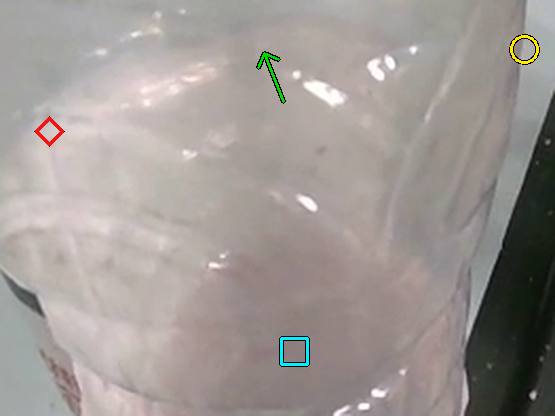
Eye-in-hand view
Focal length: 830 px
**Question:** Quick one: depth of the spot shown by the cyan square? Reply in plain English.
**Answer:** Somewhere near 2.8in.

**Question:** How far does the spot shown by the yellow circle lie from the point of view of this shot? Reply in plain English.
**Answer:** Roughly 19.5in from the viewpoint.

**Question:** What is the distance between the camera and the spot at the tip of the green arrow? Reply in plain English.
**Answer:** The spot at the tip of the green arrow sits about 2.6in away.

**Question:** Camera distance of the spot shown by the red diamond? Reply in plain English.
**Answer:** I'd estimate 2.7in.

